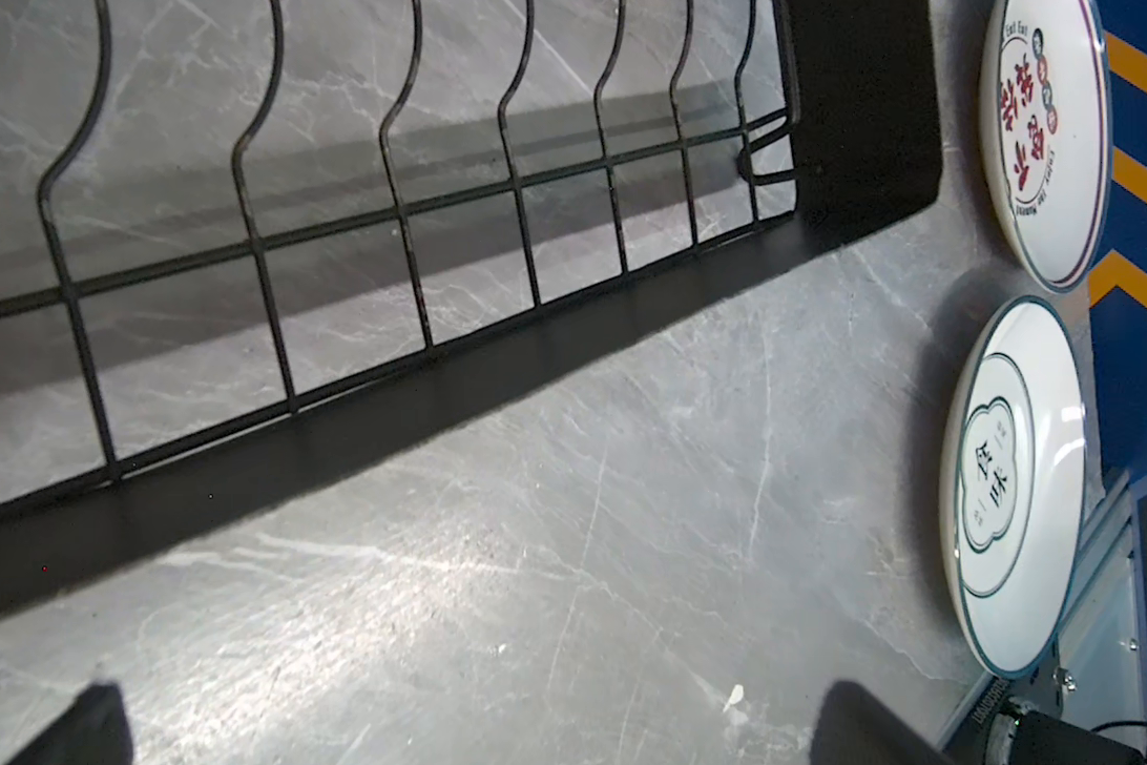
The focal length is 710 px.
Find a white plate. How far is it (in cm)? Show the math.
Location: (1010, 484)
Opposite edges: (1000, 674), (1023, 297)
Apparent size = √((1023 - 1000)² + (674 - 297)²) = 378 px
Physical size ≈ 20.8 cm
Distance from the camera = focal length × physical size / apparent size = 710 × 20.8 / 378 = 39.1 cm
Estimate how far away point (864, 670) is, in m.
0.346
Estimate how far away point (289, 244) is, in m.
0.172
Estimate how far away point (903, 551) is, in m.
0.368
